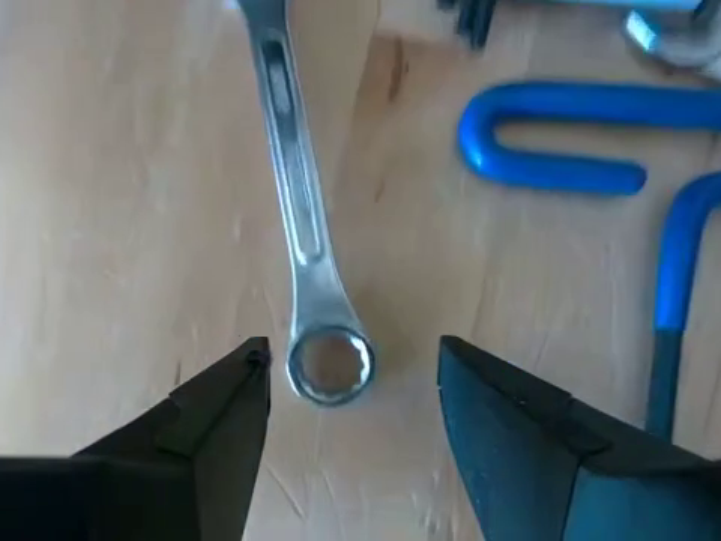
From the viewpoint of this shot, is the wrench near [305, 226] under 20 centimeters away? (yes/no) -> yes
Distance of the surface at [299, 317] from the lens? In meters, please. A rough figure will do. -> 0.13 meters
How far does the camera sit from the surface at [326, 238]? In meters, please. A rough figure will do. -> 0.13 meters
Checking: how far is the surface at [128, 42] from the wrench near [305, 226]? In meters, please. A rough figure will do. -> 0.08 meters
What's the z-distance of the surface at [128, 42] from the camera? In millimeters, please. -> 135 millimeters
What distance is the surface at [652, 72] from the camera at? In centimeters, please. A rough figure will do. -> 13 centimeters
